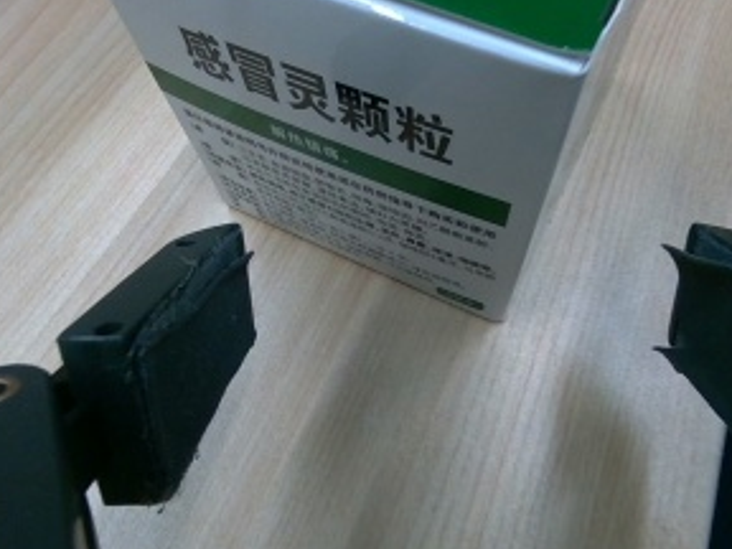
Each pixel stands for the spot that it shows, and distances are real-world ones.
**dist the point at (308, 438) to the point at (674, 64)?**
0.148 metres

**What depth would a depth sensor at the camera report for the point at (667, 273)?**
0.127 metres

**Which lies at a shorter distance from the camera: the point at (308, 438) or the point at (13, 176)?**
the point at (308, 438)

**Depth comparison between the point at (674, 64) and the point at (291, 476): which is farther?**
the point at (674, 64)

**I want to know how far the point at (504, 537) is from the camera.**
0.107 metres

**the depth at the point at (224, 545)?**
0.112 metres

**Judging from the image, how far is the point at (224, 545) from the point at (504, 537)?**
0.055 metres

